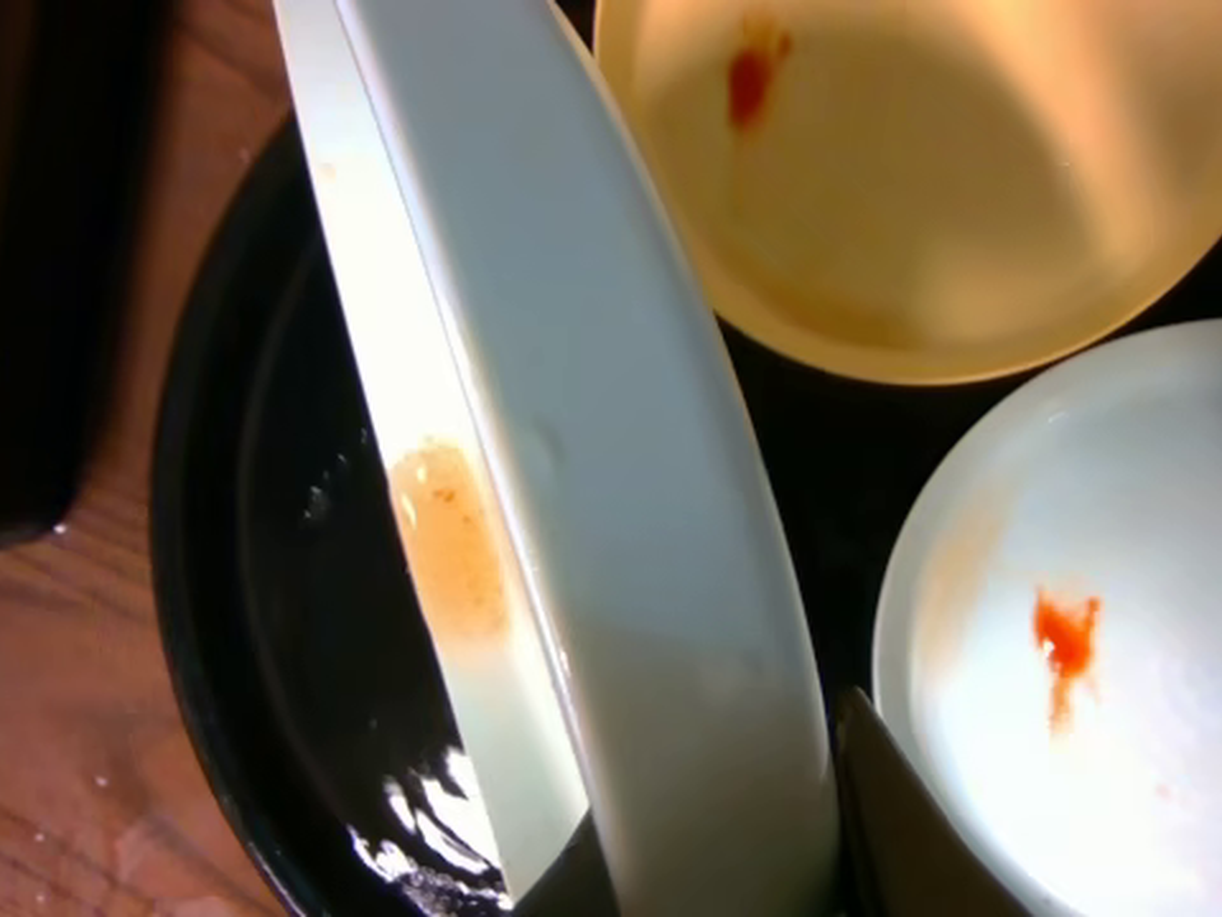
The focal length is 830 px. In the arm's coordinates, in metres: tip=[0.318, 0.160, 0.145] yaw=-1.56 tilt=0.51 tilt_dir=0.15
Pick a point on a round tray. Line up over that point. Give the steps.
Round tray: at (220, 533)
Going straight down, the gripper lands at: (734, 758)
Gap right in the image: about -0.174 m
Gap up in the image: about 0.023 m
Image right, in the arm's axes = (cos(yaw), sin(yaw)) = (cos(-1.56), sin(-1.56)) = (0.011, -1.000)
Image up, in the arm's axes = (-sin(yaw), cos(yaw)) = (1.000, 0.011)
Move = gap right * image right + gap up * image up = -0.174 * (0.011, -1.000) + 0.023 * (1.000, 0.011) = (0.021, 0.174) m
Goal = tip + move = (0.318, 0.160) + (0.021, 0.174) = (0.339, 0.334) m
Distance to move = sqrt(0.021^2 + 0.174^2) = 0.175 m
Lined up already (within 0.02 m)? 0.175 >= 0.02, so no
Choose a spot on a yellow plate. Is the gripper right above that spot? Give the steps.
Yellow plate: at (950, 177)
Going straight down, the gripper lands at: (734, 758)
Gap right in the image: about 0.050 m
Gap up in the image: about 0.127 m
Image right, in the arm's axes = (cos(yaw), sin(yaw)) = (cos(-1.56), sin(-1.56)) = (0.011, -1.000)
Image up, in the arm's axes = (-sin(yaw), cos(yaw)) = (1.000, 0.011)
Move = gap right * image right + gap up * image up = 0.050 * (0.011, -1.000) + 0.127 * (1.000, 0.011) = (0.128, -0.049) m
Goal = tip + move = (0.318, 0.160) + (0.128, -0.049) = (0.446, 0.111) m
Distance to move = sqrt(0.128^2 + (-0.049)^2) = 0.137 m
Lined up (within 0.02 m)? 0.137 >= 0.02, so no
